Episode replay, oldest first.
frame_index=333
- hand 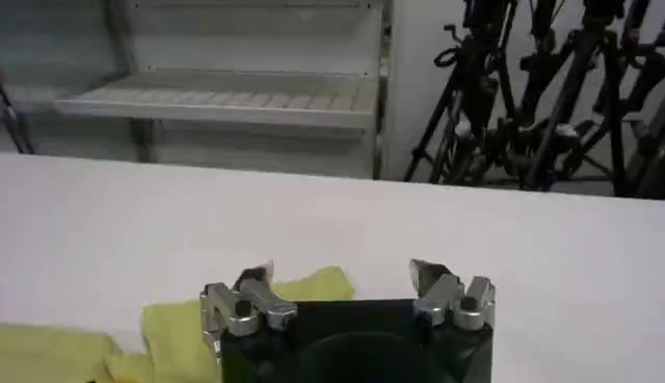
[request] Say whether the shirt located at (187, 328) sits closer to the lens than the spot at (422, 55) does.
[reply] Yes.
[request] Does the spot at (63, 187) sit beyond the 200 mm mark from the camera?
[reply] Yes.
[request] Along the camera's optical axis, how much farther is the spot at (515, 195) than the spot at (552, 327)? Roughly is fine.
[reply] 154 mm.
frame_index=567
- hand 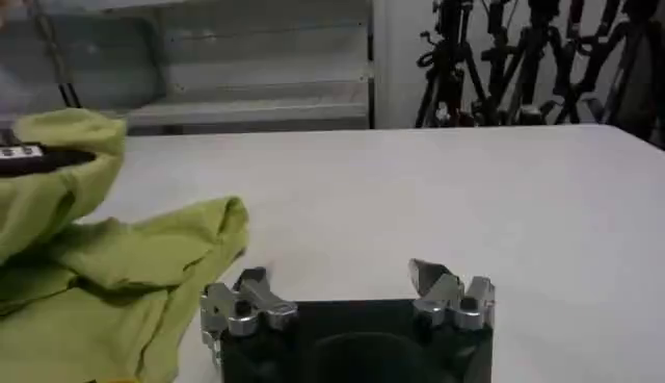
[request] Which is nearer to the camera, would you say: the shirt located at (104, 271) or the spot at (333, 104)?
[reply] The shirt located at (104, 271).
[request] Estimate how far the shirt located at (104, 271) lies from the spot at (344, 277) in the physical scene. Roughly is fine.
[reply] 197 mm.
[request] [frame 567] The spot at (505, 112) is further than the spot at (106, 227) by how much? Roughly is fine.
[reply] 792 mm.
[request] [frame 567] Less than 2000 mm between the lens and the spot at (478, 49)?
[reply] Yes.
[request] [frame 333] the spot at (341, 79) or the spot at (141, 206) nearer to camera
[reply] The spot at (141, 206).
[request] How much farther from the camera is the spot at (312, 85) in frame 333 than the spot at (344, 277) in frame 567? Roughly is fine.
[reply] 769 mm.
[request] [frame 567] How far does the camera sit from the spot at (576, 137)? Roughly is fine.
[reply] 524 mm.
